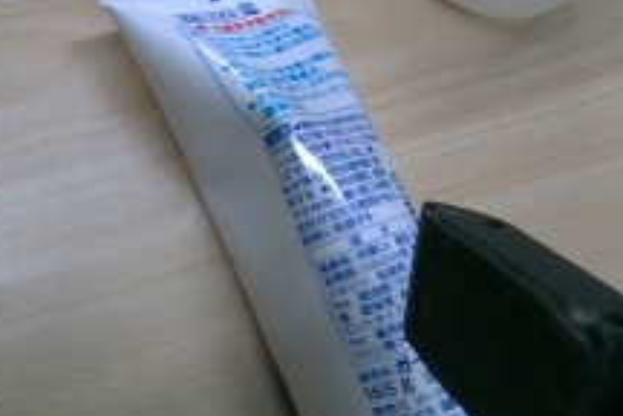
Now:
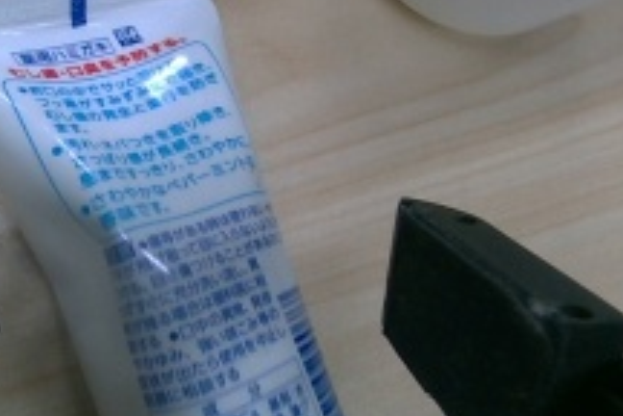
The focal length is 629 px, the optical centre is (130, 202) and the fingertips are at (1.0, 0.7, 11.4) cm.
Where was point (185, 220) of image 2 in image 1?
[319, 116]
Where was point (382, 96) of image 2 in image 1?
[431, 65]
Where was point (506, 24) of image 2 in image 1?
[522, 7]
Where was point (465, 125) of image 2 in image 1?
[497, 87]
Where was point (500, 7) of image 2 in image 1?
out of view
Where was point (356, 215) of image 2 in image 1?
[420, 153]
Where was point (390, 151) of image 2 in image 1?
[442, 105]
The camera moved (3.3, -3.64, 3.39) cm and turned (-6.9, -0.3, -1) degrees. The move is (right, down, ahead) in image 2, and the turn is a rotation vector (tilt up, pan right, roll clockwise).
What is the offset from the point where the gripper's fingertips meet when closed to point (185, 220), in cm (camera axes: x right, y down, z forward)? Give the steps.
In image 1: (319, 116)
Lens distortion: small
Without the rotation = (319, 116) rotated by (6.9, 0.3, 1) degrees = (329, 40)
Parallax in y = 40 - 220 = -180 px
Pixels from centre = 40 - 202 = -162 px
Depth = (focal length * move down - pixels from centre * move ahead) / parallax = (629 * (-3.64) - (-162) * 3.39) / (-180) = (-2289.56 - (-549.18)) / (-180) = -1740.38 / (-180) = 9.7 cm
Right of the camera = (x - centre x) * depth / focal length = (185 - 130) * 9.7 / 629 = 0.8 cm
Down from the camera = (y - centre y) * depth / focal length = (220 - 202) * 9.7 / 629 = 0.3 cm
From the fingertips = (right, down, depth) - fingertips = (0.8, 0.3, 9.7) - (1.0, 0.7, 11.4) = (-0.2, -0.4, -1.7) cm
Between the fingers? yes
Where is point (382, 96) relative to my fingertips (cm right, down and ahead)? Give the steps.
In image 1: (431, 65)
Lens distortion: small
Without the rotation = (431, 65) rotated by (6.9, 0.3, 1) degrees = (449, -12)
Parallax in y = -12 - 96 = -108 px
Pixels from centre = -12 - 202 = -214 px
Depth = (focal length * move down - pixels from centre * move ahead) / parallax = (629 * (-3.64) - (-214) * 3.39) / (-108) = (-2289.56 - (-725.46)) / (-108) = -1564.1 / (-108) = 14.5 cm
Right of the camera = (x - centre x) * depth / focal length = (382 - 130) * 14.5 / 629 = 5.8 cm
Down from the camera = (y - centre y) * depth / focal length = (96 - 202) * 14.5 / 629 = -2.4 cm
From the fingertips = (right, down, depth) - fingertips = (5.8, -2.4, 14.5) - (1.0, 0.7, 11.4) = (4.8, -3.1, 3.1) cm
Between the fingers? no
